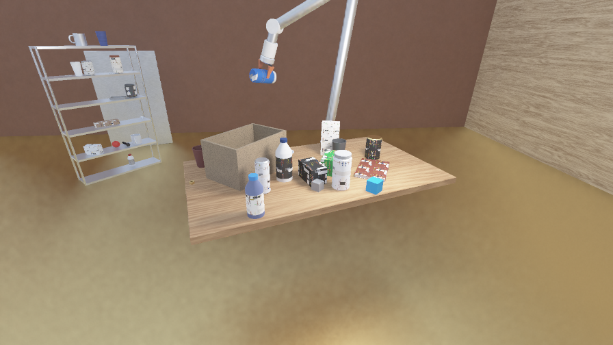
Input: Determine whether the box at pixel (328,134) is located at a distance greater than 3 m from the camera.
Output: no
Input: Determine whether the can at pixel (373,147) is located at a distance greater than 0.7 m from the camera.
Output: yes
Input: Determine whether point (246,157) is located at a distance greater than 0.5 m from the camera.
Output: yes
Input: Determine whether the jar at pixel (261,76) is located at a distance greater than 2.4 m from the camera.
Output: no
